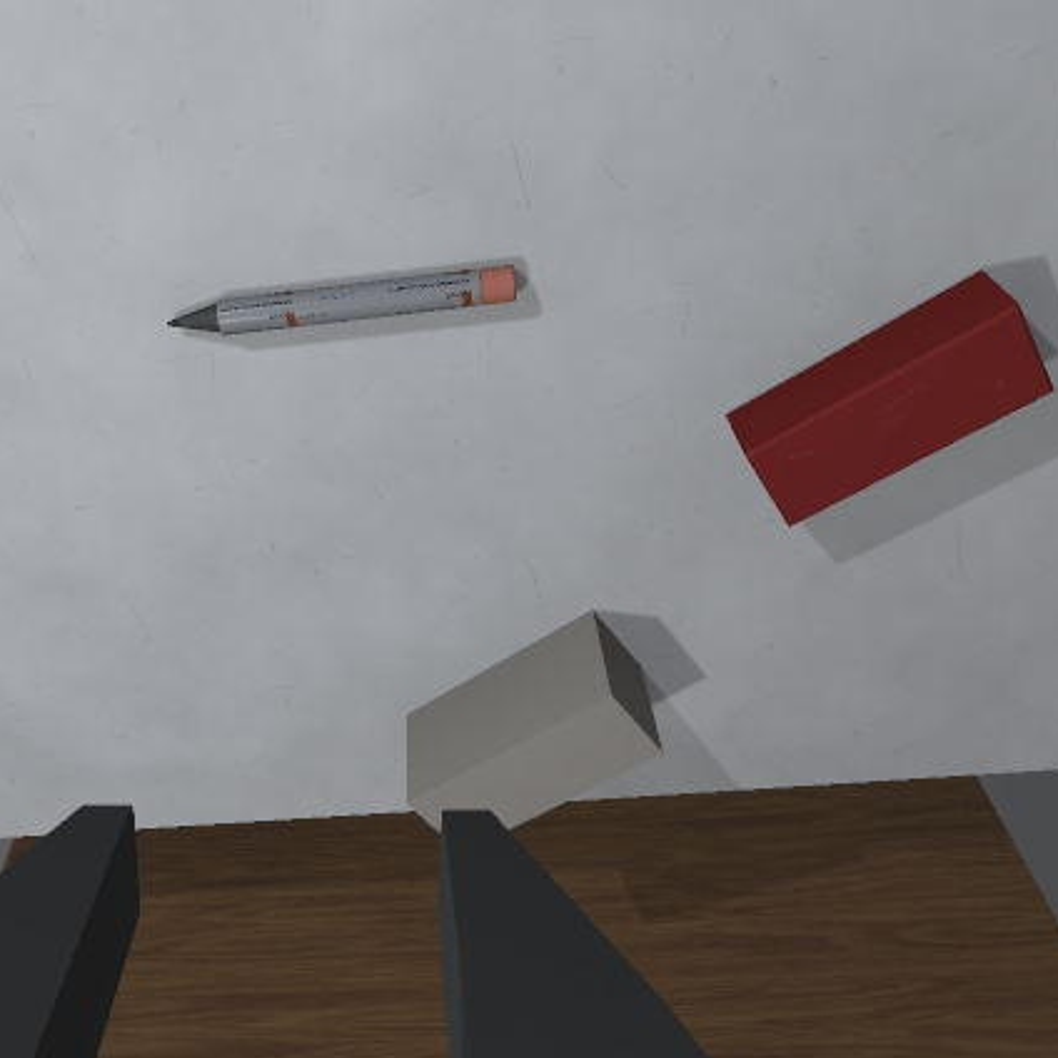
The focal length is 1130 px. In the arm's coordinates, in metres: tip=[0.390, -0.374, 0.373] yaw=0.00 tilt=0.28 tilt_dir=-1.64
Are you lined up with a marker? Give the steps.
Marker: at (355, 300)
Going straight down, the gripper lands at: (359, 186)
Error right in the picture ≈ -0.001 m
Error up in the picture ≈ -0.037 m
Picture right, in the arm's axes = (cos(yaw), sin(yaw)) = (cos(0.00), sin(0.00)) = (1.000, 0.000)
Picture up, in the arm's axes = (-sin(yaw), cos(yaw)) = (0.000, 1.000)
Move = error right * picture right + error up * picture up = -0.001 * (1.000, 0.000) + (-0.037) * (0.000, 1.000) = (-0.001, -0.037) m
Target = tip + move = (0.390, -0.374) + (-0.001, -0.037) = (0.389, -0.411) m
Distance to move = sqrt((-0.001)^2 + (-0.037)^2) = 0.037 m
Lined up (within 0.02 m)? 0.037 >= 0.02, so no
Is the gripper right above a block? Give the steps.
Block: at (892, 397)
Going straight down, the gripper lands at: (359, 186)
Error right in the picture ≈ 0.190 m
Error up in the picture ≈ -0.060 m
Picture right, in the arm's axes = (cos(yaw), sin(yaw)) = (cos(0.00), sin(0.00)) = (1.000, 0.000)
Picture up, in the arm's axes = (-sin(yaw), cos(yaw)) = (0.000, 1.000)
Move = error right * picture right + error up * picture up = 0.190 * (1.000, 0.000) + (-0.060) * (0.000, 1.000) = (0.190, -0.060) m
Target = tip + move = (0.390, -0.374) + (0.190, -0.060) = (0.580, -0.434) m
Distance to move = sqrt(0.190^2 + (-0.060)^2) = 0.199 m
Lined up (within 0.02 m)? 0.199 >= 0.02, so no
